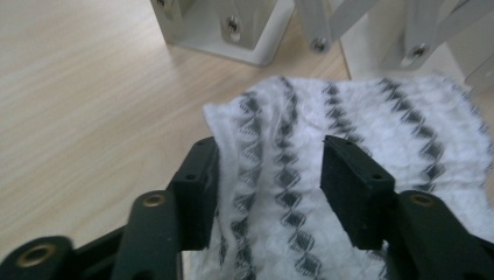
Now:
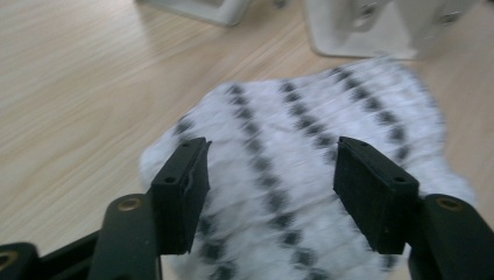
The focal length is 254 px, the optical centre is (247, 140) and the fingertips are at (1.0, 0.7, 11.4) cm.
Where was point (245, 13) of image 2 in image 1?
[277, 51]
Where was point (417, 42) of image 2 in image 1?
[472, 79]
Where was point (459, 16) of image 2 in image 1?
out of view
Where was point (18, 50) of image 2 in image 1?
[57, 101]
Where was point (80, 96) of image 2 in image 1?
[116, 147]
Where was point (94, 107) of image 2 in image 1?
[129, 160]
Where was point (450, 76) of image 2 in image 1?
out of view
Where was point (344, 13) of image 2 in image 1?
[389, 52]
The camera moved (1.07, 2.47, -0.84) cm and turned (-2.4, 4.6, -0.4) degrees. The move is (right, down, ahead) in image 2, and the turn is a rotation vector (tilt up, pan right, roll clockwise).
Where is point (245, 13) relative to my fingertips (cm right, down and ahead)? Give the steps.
Same point in image 1: (277, 51)
Lens distortion: small
With the camera's turn undone = (277, 51) rotated by (2.4, -4.6, 0.4) degrees = (257, 40)
Disparity in y = 40 - 13 = 27 px
Pixels from centre = 40 - 140 = -100 px
Depth = (focal length × move down - pixels from centre × move ahead) / disparity = (254 × 2.47 - (-100) × (-0.84)) / 27 = (627.38 - 84) / 27 = 543.38 / 27 = 20.1 cm
Right of the camera = (x - centre x) × depth / focal length = (245 - 247) × 20.1 / 254 = -0.2 cm
Down from the camera = (y - centre y) × depth / focal length = (13 - 140) × 20.1 / 254 = -10.1 cm
From the fingertips = (right, down, depth) - fingertips = (-0.2, -10.1, 20.1) - (1.0, 0.7, 11.4) = (-1.2, -10.8, 8.7) cm
Between the fingers? no
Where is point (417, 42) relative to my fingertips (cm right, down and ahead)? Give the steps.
Same point in image 1: (472, 79)
Lens distortion: small
With the camera's turn undone = (472, 79) rotated by (2.4, -4.6, 0.4) degrees = (440, 73)
Disparity in y = 73 - 42 = 31 px
Pixels from centre = 73 - 140 = -67 px
Depth = (focal length × move down - pixels from centre × move ahead) / disparity = (254 × 2.47 - (-67) × (-0.84)) / 31 = (627.38 - 56.28) / 31 = 571.1 / 31 = 18.4 cm
Right of the camera ≈ 12.5 cm
Down from the camera ≈ -7.2 cm
From the fingertips = (right, down, depth) - fingertips = (12.5, -7.2, 18.4) - (1.0, 0.7, 11.4) = (11.5, -7.9, 7.0) cm
Between the fingers? no
